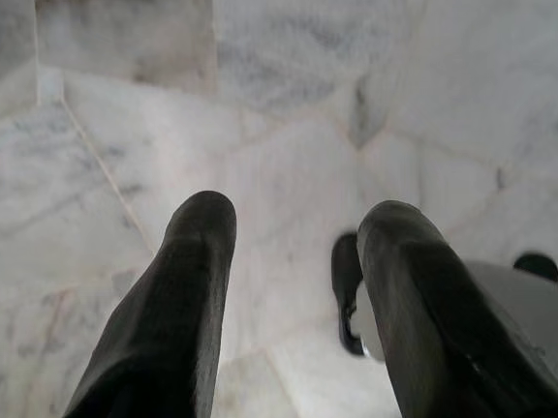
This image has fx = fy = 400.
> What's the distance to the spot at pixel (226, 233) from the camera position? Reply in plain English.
The depth is 0.089 m.
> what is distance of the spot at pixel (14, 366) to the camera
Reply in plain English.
The depth is 0.679 m.
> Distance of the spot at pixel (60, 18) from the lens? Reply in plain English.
That's 0.666 m.
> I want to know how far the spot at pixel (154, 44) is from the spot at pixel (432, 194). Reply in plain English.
It's about 0.527 m.
